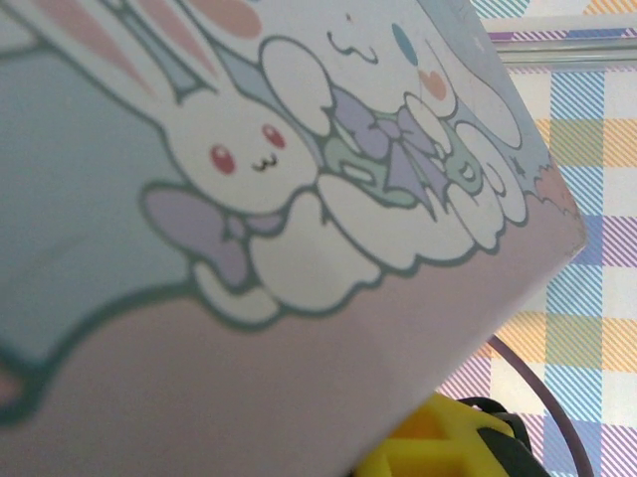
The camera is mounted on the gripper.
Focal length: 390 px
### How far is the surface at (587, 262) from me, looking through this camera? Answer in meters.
roughly 0.679 m

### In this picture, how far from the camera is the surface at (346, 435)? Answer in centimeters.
roughly 6.0 cm

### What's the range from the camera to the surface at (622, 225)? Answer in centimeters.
roughly 67.6 cm

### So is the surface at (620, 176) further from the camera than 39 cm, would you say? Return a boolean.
true

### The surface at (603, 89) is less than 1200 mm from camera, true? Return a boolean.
true

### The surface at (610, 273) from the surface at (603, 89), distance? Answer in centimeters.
roughly 33.4 cm

